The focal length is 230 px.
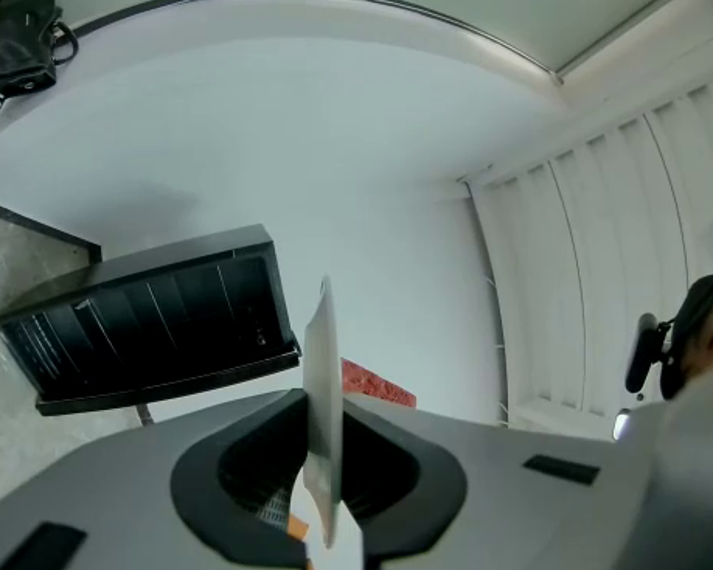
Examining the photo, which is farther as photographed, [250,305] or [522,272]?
[522,272]

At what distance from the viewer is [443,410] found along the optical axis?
1.773 m

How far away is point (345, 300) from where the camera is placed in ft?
4.797

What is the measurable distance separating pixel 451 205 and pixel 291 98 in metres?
1.569

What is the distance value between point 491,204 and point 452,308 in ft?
3.019

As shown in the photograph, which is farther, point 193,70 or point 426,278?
point 426,278

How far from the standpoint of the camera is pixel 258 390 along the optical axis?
4.159ft

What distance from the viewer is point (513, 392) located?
1852mm

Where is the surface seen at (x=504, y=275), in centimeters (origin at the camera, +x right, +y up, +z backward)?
(120.7, 6.3, -182.4)

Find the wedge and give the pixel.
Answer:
(379, 384)

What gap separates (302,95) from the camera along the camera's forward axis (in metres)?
0.531

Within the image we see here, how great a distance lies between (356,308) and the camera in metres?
1.488

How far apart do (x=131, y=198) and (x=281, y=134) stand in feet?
2.178

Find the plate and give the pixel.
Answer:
(322,403)

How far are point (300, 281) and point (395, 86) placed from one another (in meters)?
1.081

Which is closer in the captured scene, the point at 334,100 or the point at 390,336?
the point at 334,100

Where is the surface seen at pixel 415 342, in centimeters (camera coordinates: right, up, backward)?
(41.8, -40.3, -165.1)

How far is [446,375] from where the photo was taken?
176.7 cm

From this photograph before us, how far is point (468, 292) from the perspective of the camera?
72.43 inches
